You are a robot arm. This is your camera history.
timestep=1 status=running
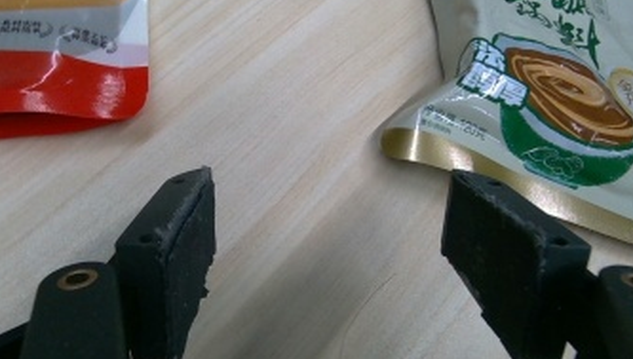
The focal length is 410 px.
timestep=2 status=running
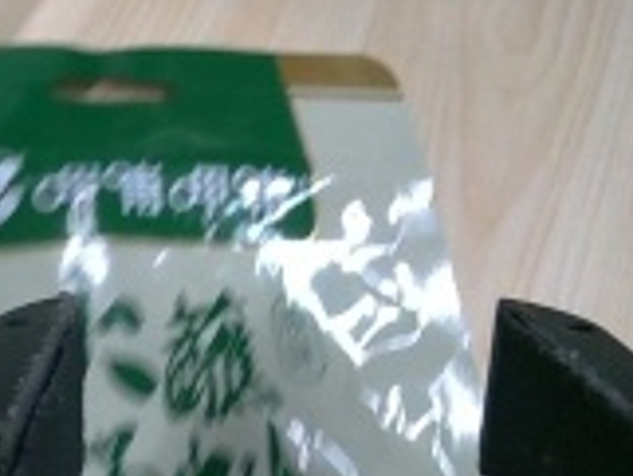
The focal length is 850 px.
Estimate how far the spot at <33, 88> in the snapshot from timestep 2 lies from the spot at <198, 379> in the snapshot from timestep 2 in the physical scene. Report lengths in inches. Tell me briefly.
Best guess: 2.7 in.
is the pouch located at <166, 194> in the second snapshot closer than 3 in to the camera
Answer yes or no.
no
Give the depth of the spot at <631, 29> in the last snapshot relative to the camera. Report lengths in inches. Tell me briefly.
About 8.9 in.
